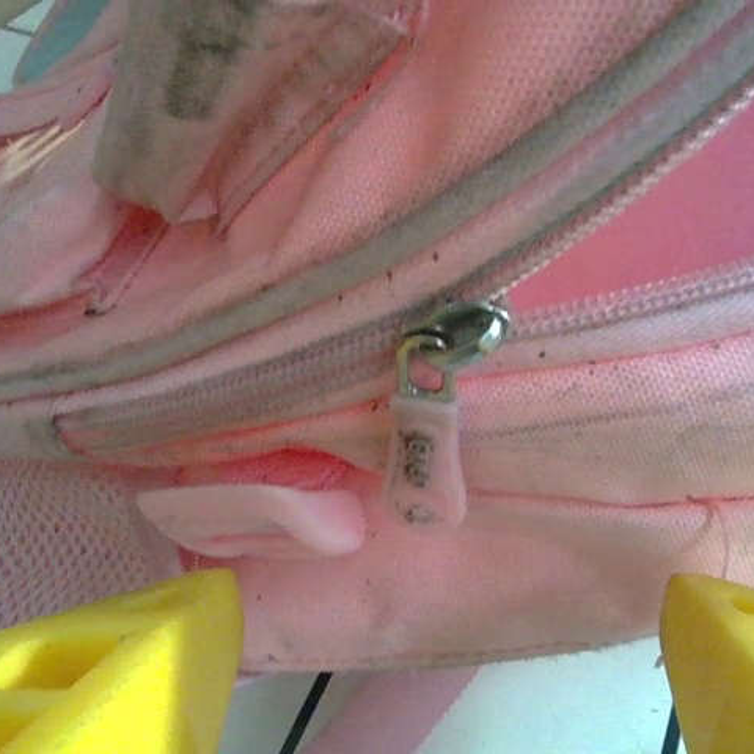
- what's the in-plane offset to the backpack at (453, 281) from the tool tip's line
- right by 0.0 inches, then up by 1.8 inches
- which direction should the robot hand go, and how much, to face the pink strap at (393, 710) straight on
- left by 0.6 inches, then down by 3.8 inches
- How far ahead along the tool axis is the pink strap at (393, 710) from the TCP?
- 2.0 inches
- How far is it, along the gripper's heading, from the fingertips to the backpack at (453, 281)?
- 0.5 inches
